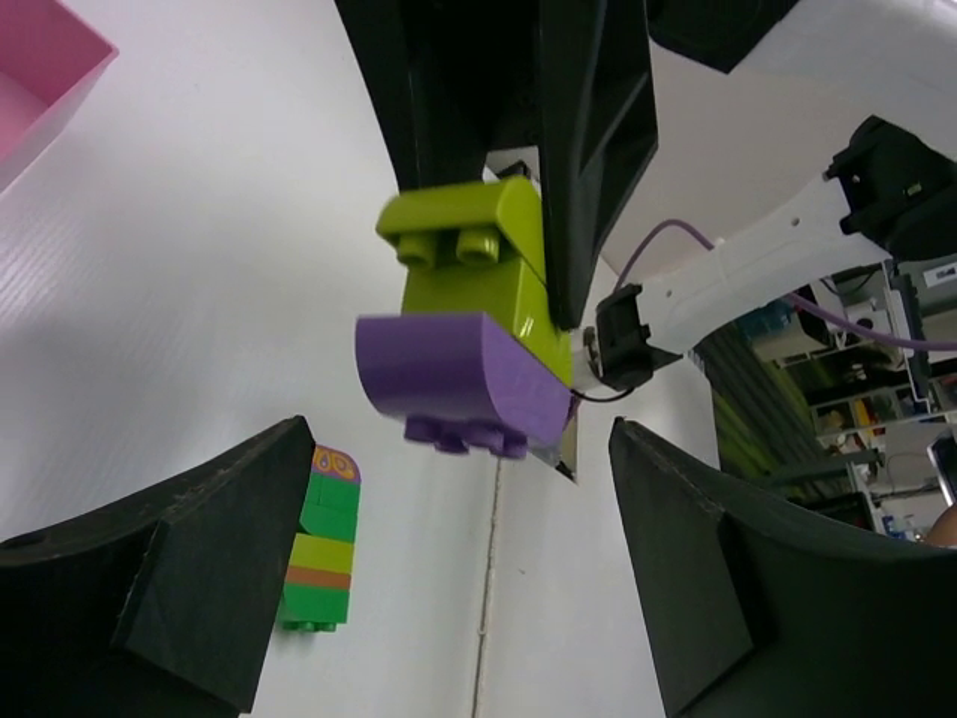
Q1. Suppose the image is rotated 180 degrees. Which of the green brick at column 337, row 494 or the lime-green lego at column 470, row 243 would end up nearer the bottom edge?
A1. The lime-green lego.

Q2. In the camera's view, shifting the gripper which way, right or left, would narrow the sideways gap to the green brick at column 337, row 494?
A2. Left.

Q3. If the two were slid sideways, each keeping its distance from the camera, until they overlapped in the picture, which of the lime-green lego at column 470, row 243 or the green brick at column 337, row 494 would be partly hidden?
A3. The green brick.

